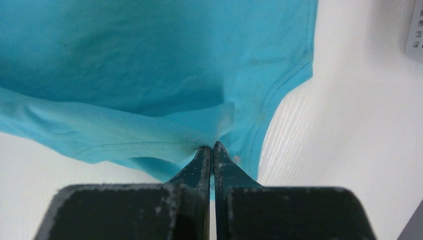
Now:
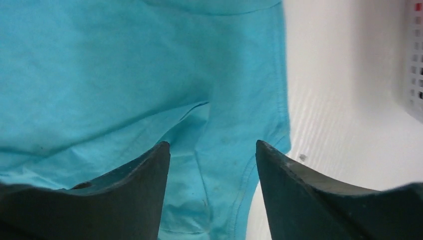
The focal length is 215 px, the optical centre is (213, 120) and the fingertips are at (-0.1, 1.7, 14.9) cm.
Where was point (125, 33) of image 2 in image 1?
out of view
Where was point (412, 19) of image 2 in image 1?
out of view
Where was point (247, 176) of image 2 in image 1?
[268, 101]
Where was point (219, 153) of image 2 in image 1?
[246, 74]
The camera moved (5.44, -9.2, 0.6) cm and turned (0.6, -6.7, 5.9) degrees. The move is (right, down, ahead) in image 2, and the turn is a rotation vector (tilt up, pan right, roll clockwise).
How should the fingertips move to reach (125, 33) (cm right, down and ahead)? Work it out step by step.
Match in image 1: out of view, so can't triangulate
Estimated depth ≈ 19.7 cm
Right of the camera = (x - centre x) × depth / focal length = (125 - 213) × 19.7 / 215 = -8.1 cm
Down from the camera = (y - centre y) × depth / focal length = (33 - 120) × 19.7 / 215 = -8.0 cm
From the fingertips = (right, down, depth) - fingertips = (-8.1, -8.0, 19.7) - (-0.1, 1.7, 14.9) = (-8.0, -9.7, 4.8) cm
Would the fingertips close on that exact spot? no
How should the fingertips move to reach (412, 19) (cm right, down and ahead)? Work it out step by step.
Match in image 1: out of view, so can't triangulate
Estimated depth ≈ 19.6 cm
Right of the camera ≈ 18.3 cm
Down from the camera ≈ -9.3 cm
From the fingertips = (right, down, depth) - fingertips = (18.3, -9.3, 19.6) - (-0.1, 1.7, 14.9) = (18.4, -11.0, 4.7) cm
Would the fingertips close on that exact spot? no
